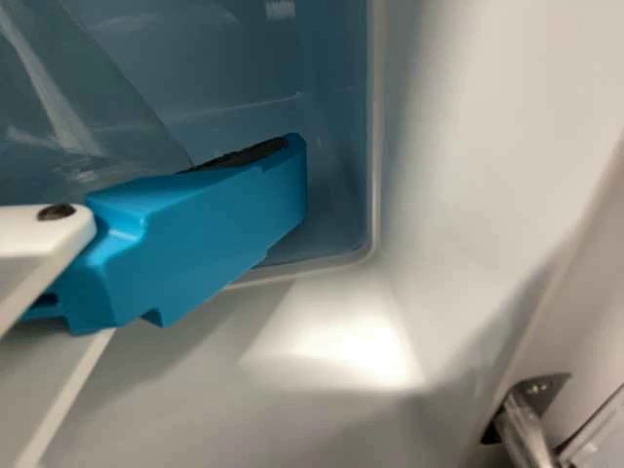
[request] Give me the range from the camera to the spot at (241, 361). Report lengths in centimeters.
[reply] It's about 14.1 cm away.
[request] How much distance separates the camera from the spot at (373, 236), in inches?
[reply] About 6.0 in from the camera.
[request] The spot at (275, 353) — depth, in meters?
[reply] 0.141 m or so.
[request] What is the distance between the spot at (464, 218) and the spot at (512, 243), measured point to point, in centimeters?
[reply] That's roughly 1.5 cm.
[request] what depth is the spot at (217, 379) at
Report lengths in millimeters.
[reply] It's roughly 137 mm from the lens.
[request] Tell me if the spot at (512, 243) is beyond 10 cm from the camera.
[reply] no
